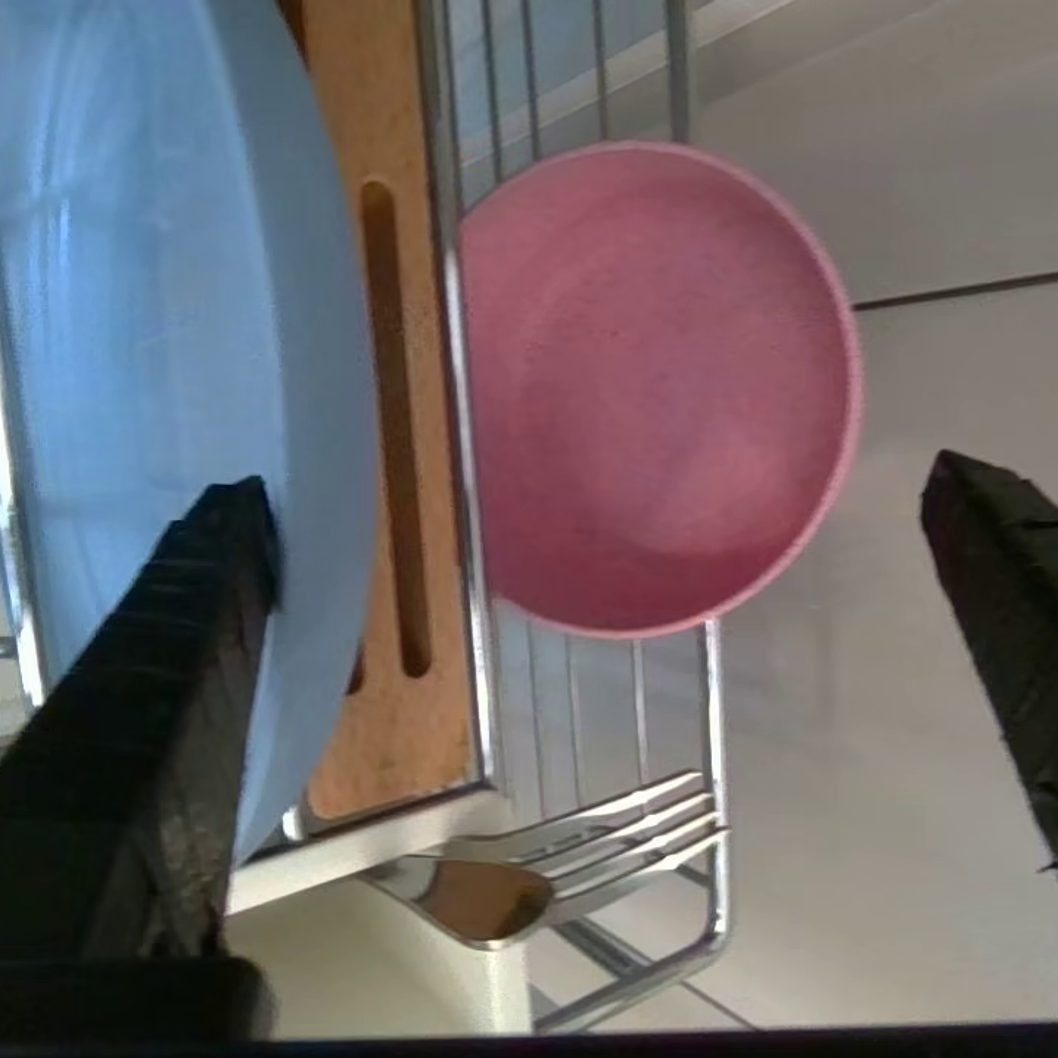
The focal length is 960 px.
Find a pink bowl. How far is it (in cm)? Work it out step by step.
Pixel: (660, 321)
Endpoints: (649, 143), (682, 627)
Size in pixels = sqrt((682 - 649)^2 + (627 - 143)^2) = 485 px
Physical size ≈ 12.6 cm
Depth = focal length * physical size / size in pixels = 960 * 12.6 / 485 = 24.9 cm
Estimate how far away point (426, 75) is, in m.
0.22
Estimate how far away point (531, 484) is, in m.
0.29
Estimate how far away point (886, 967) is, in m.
0.37
